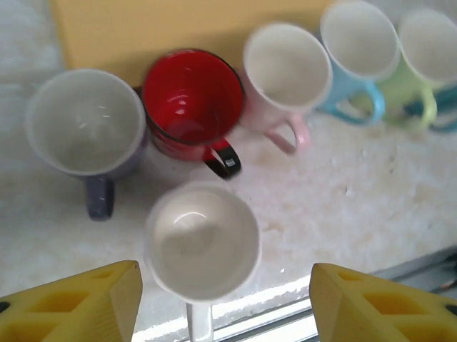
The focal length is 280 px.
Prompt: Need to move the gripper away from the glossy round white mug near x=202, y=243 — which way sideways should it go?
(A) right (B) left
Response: A

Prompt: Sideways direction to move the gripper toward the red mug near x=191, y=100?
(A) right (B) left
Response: B

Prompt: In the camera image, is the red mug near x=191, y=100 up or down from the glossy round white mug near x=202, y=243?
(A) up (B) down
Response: A

